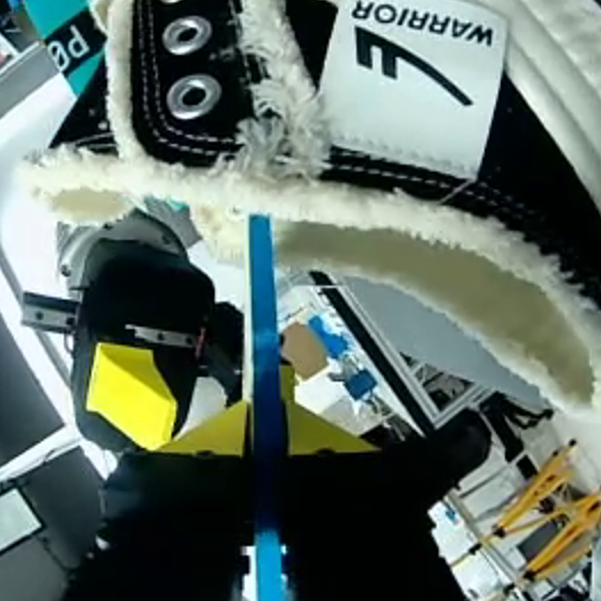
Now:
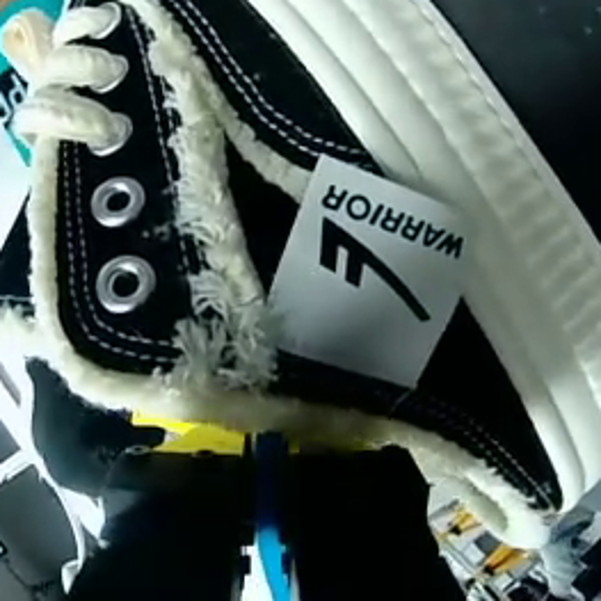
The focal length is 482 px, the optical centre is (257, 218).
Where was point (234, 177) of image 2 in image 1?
[290, 6]
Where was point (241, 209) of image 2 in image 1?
[296, 31]
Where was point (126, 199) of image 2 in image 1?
[194, 33]
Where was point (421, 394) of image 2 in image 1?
[481, 185]
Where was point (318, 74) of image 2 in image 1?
out of view
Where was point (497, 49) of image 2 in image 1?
out of view
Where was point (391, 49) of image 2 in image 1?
out of view
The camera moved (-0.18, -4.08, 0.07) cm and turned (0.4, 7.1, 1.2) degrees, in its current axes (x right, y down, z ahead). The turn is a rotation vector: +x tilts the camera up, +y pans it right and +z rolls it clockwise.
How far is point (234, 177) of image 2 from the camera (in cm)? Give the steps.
In image 1: (290, 6)
Lens distortion: too large to triangulate
Depth by eye: about 10.3 cm
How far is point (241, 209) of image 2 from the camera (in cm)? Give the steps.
In image 1: (296, 31)
Lens distortion: too large to triangulate
Depth by eye: about 10.1 cm
